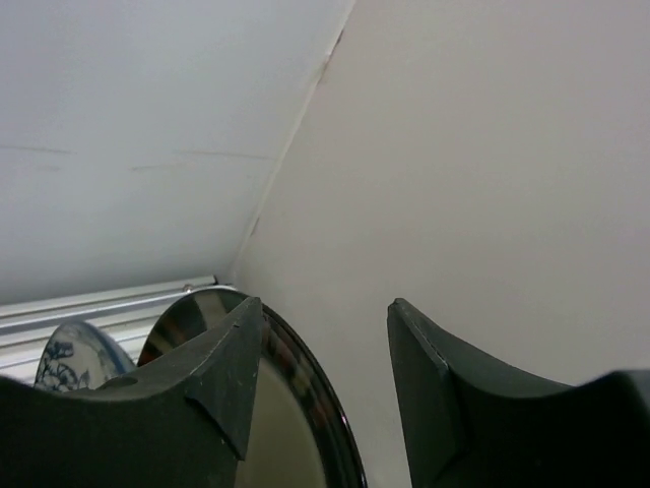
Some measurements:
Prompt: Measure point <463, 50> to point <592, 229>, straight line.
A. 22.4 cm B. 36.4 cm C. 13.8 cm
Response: C.

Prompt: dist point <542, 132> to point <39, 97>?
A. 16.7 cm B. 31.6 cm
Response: B.

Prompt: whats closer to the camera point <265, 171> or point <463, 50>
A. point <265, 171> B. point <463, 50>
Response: B.

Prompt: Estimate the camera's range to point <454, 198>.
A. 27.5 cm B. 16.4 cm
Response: A.

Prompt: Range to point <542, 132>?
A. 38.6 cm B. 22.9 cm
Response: B.

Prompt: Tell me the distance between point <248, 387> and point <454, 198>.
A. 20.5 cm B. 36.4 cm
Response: A.

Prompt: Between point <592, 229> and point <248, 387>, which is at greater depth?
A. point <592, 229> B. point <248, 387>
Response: A.

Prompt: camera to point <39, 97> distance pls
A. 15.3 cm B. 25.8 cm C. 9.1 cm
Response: B.

